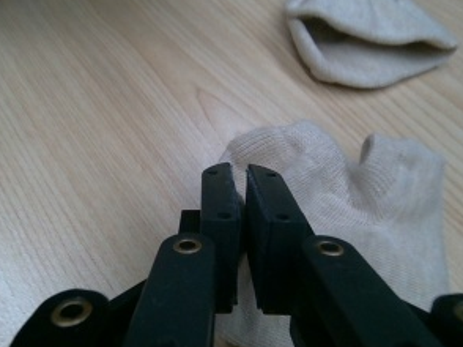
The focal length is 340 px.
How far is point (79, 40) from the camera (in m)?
0.173
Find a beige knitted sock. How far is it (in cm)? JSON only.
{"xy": [369, 41], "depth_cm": 17.8}
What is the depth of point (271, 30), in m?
0.193
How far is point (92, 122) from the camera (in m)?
0.149
